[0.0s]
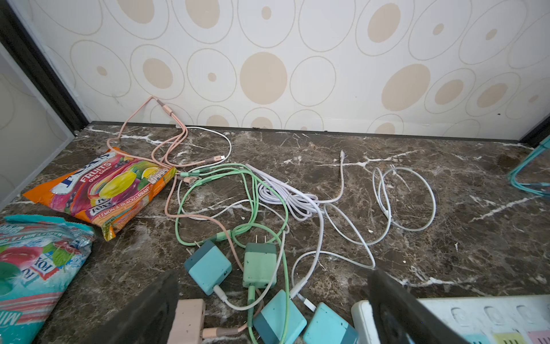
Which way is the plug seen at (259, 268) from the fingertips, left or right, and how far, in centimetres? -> left 1.4 cm
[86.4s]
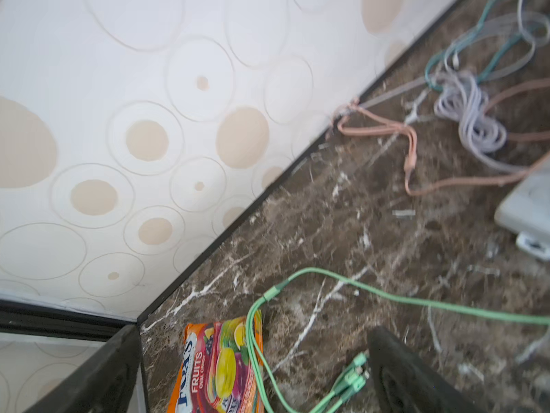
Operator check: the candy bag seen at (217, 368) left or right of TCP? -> left
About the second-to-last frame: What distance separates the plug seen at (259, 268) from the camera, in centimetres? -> 23.4 cm
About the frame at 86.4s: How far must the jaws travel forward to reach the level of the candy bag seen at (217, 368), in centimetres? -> 12.6 cm
